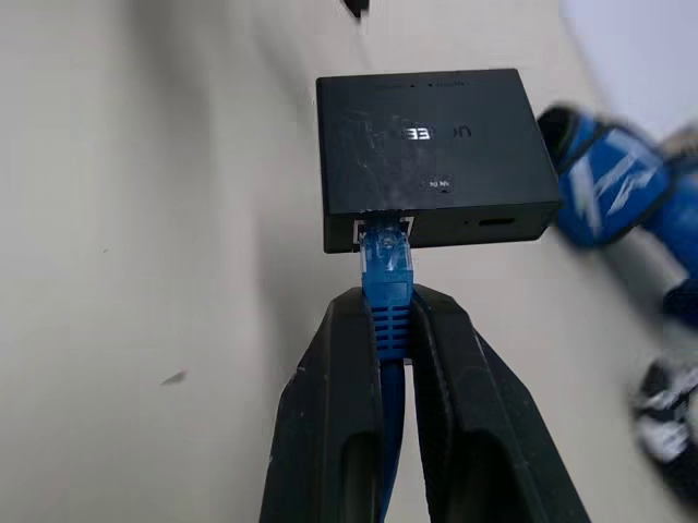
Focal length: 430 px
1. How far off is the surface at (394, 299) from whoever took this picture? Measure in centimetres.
8.9
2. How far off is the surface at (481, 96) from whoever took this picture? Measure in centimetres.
10.9
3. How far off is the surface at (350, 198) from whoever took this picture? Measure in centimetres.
9.3
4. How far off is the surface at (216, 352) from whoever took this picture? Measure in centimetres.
13.7
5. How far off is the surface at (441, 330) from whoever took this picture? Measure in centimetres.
7.4
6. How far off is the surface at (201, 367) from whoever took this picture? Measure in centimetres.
13.2
